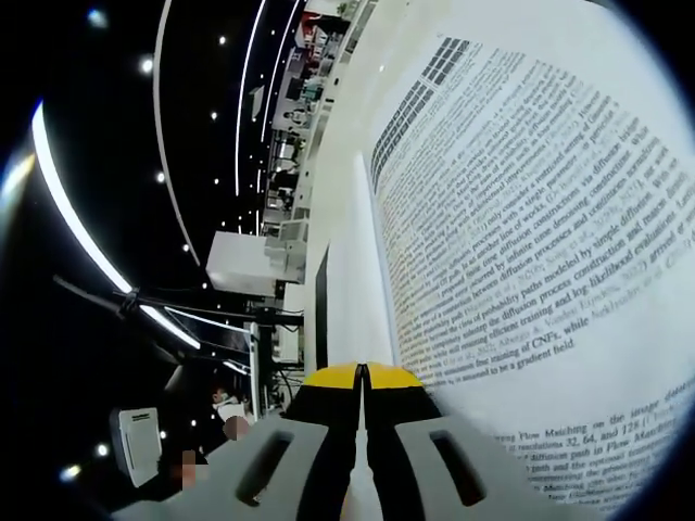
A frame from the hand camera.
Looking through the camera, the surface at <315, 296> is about 0.44 meters away.
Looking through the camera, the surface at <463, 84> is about 0.07 meters away.
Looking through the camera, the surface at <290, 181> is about 4.42 meters away.
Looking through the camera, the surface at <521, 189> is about 0.05 meters away.
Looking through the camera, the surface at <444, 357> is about 0.07 meters away.
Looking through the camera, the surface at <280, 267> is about 4.18 meters away.
